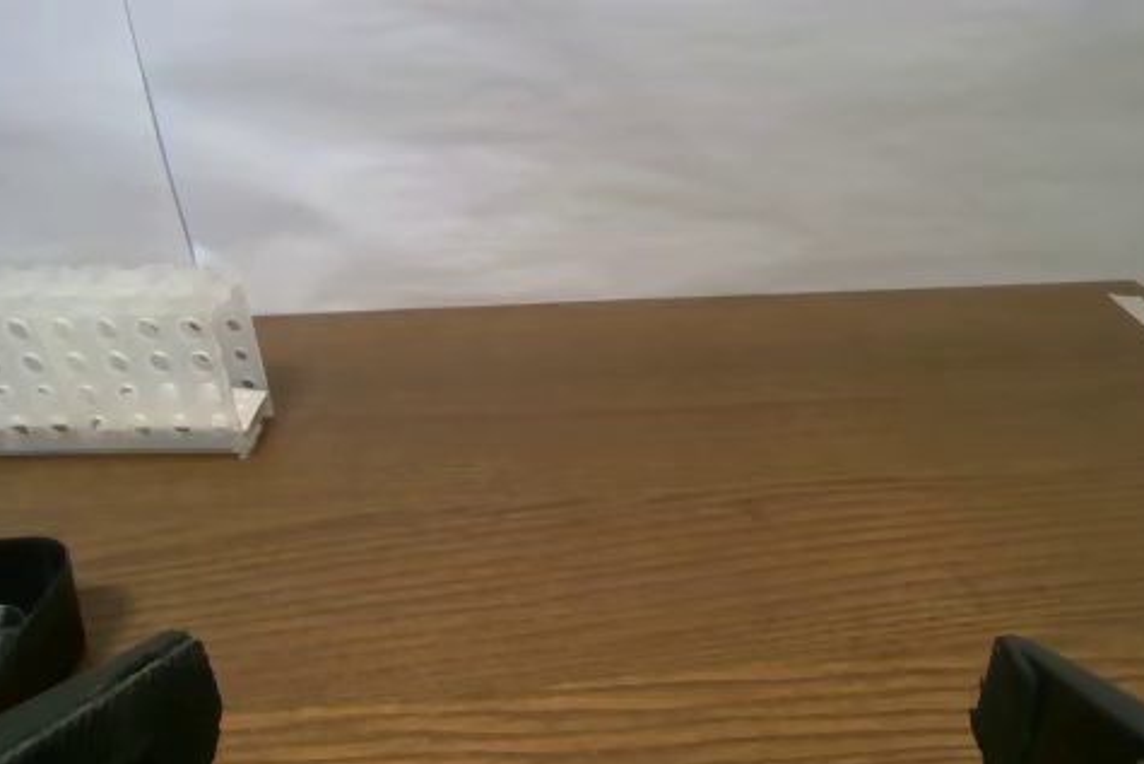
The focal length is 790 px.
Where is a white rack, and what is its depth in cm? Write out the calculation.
Pixel: (44, 360)
Opposite edges: (63, 269), (64, 452)
Size in pixels = √((64 − 63)² + (452 − 269)²) = 183 px
Actual size ≈ 10.2 cm
Distance from the camera = focal length × actual size / size in pixels = 790 × 10.2 / 183 = 44.0 cm
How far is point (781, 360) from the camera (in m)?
0.55
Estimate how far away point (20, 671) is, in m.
0.27
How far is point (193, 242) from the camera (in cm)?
57.1
